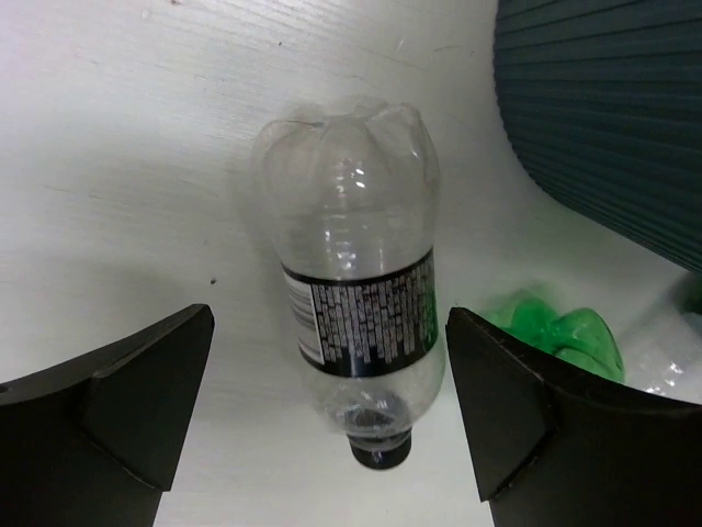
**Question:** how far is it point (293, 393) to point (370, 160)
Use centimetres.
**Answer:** I'd say 13.7 centimetres.

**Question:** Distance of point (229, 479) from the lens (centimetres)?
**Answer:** Looks like 22.8 centimetres.

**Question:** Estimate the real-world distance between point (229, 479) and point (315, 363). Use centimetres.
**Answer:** roughly 11.7 centimetres

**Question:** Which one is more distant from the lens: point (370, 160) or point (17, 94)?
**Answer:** Point (17, 94) is deeper.

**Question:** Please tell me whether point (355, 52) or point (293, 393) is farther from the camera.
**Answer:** Point (293, 393) is the more distant one.

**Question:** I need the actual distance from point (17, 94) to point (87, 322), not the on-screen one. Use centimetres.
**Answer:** I get 8.9 centimetres.

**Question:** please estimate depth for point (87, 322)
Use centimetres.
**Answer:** 18.0 centimetres or so.

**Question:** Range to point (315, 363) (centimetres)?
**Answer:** Point (315, 363) sits about 15.7 centimetres away.

